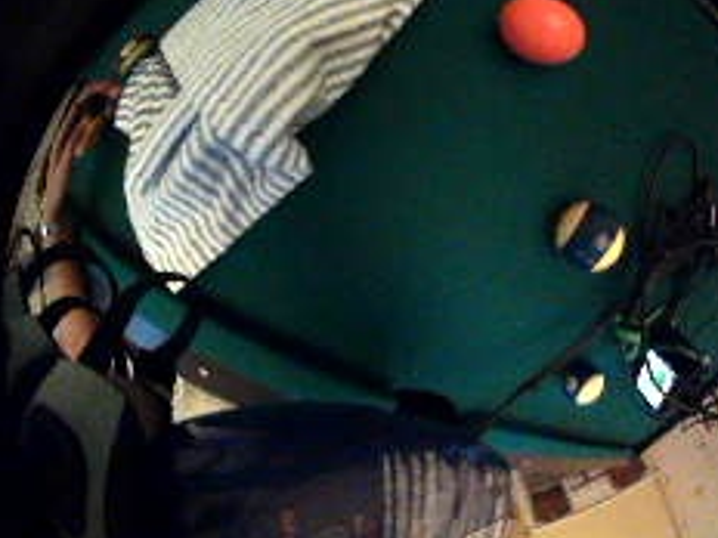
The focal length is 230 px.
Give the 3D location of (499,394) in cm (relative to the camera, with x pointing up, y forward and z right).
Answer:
(-17.0, 26.0, 19.6)

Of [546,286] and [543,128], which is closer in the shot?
[543,128]

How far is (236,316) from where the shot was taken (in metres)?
0.25

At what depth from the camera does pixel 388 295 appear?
211 millimetres

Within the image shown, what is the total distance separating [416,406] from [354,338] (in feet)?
0.43

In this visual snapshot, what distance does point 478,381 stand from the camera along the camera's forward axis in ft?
0.83

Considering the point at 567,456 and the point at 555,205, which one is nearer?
the point at 555,205

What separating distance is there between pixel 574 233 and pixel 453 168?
102 mm

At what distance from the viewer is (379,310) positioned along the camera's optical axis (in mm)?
220

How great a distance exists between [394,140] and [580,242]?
0.15m

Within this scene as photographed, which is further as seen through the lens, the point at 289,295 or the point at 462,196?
the point at 289,295

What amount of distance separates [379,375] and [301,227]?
7.56 inches

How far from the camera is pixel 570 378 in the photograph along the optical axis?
0.645ft

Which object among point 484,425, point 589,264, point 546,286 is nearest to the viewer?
point 589,264

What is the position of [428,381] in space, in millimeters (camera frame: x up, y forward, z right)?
(-139, 261, 86)

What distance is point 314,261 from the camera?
0.670 feet

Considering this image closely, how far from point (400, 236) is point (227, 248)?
15.9cm

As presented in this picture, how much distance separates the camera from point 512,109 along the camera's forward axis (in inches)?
5.03

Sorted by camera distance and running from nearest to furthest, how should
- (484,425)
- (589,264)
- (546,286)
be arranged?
(589,264), (546,286), (484,425)

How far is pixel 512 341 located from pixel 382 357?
0.15m

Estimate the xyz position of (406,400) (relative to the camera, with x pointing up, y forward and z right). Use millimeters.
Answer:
(-169, 268, 61)

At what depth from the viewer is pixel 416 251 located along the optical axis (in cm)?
18.8

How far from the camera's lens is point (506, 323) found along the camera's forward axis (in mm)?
208
